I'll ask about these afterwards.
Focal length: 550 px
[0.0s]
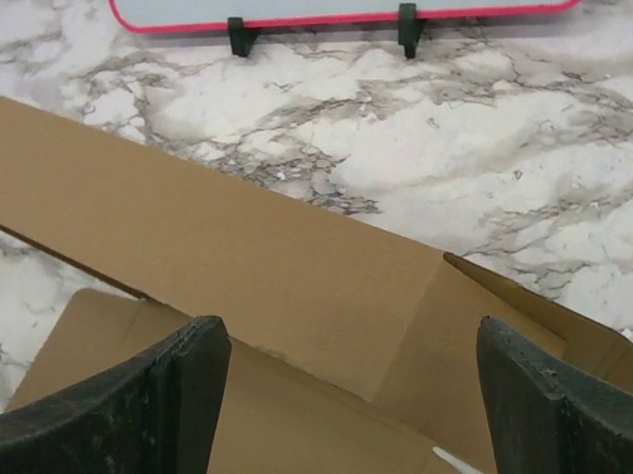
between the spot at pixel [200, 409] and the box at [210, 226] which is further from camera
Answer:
box at [210, 226]
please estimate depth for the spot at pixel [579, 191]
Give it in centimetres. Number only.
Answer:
36.7
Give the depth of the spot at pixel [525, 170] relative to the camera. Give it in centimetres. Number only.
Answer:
38.5
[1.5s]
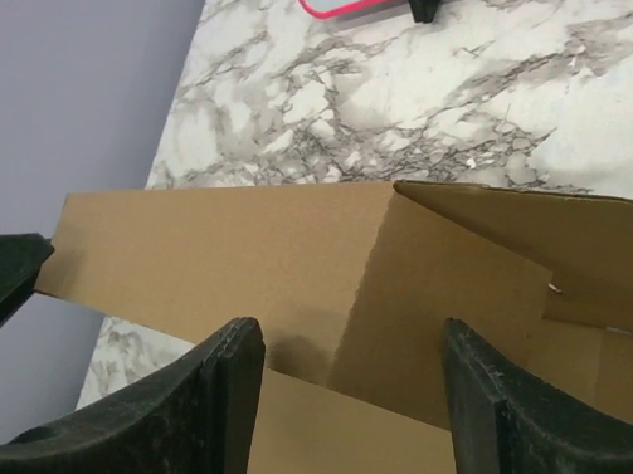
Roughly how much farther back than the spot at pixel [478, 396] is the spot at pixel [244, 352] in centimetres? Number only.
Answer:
3.4
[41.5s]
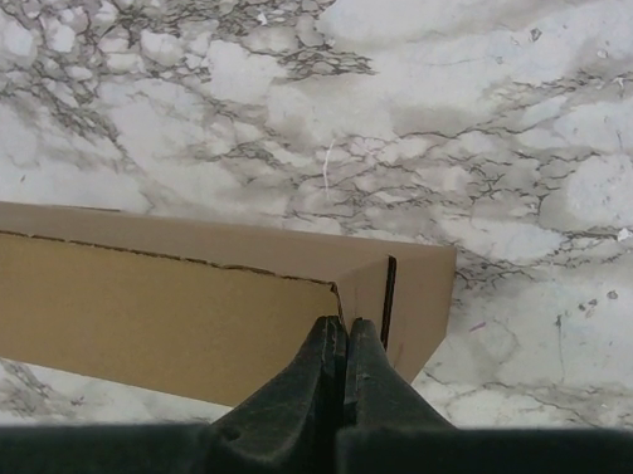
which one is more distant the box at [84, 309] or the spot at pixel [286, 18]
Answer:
spot at pixel [286, 18]
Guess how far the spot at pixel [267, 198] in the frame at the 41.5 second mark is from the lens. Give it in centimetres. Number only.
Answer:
39.4
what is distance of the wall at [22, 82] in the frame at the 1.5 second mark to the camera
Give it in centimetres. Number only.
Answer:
65.2
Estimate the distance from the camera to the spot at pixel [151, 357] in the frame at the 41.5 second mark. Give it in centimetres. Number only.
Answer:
20.5
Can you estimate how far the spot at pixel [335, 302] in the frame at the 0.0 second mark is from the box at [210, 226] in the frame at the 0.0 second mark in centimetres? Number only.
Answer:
6.4
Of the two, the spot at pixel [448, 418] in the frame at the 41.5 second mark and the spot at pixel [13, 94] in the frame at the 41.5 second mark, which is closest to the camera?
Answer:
spot at pixel [448, 418] in the frame at the 41.5 second mark
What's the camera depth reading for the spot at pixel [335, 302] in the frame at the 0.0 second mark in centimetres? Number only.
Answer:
19.3
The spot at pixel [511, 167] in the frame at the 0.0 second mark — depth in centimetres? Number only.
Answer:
39.0
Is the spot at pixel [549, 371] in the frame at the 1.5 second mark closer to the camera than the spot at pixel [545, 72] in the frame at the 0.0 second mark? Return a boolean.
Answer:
True
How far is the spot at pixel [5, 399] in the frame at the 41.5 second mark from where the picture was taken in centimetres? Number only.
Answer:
48.6
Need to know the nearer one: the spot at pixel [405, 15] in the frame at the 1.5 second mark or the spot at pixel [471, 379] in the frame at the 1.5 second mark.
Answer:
spot at pixel [471, 379] in the frame at the 1.5 second mark
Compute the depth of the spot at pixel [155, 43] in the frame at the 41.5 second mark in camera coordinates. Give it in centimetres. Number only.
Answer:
42.4
